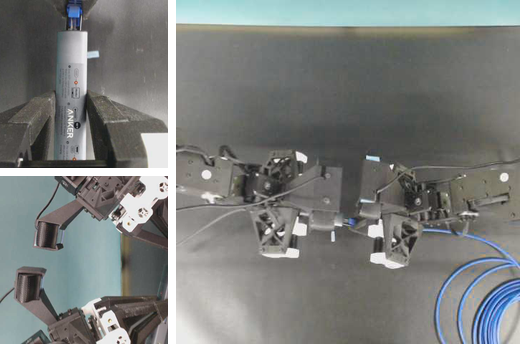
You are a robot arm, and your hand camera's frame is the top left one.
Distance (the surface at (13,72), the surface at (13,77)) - 5 mm
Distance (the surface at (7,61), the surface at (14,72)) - 14 mm
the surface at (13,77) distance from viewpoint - 224 mm
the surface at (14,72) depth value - 225 mm
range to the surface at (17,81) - 224 mm
